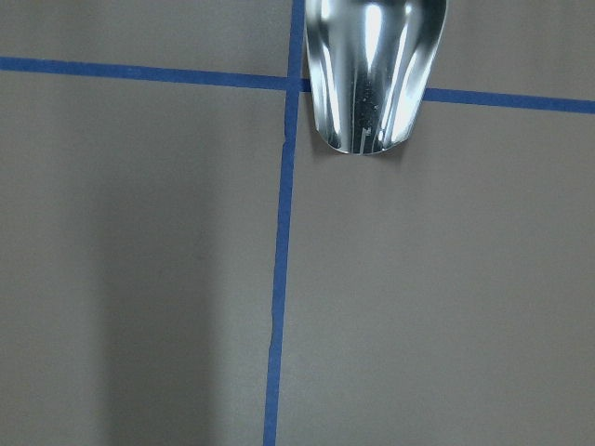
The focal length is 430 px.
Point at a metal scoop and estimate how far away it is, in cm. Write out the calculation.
Pixel: (370, 48)
Edges: (310, 77), (428, 77)
Size in the image = 428 − 310 = 118 px
Physical size ≈ 8.2 cm
Depth = focal length × physical size ÷ size in the image = 430 × 8.2 ÷ 118 = 29.9 cm
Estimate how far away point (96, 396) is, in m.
0.34
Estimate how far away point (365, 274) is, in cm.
33.9
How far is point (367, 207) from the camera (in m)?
0.34
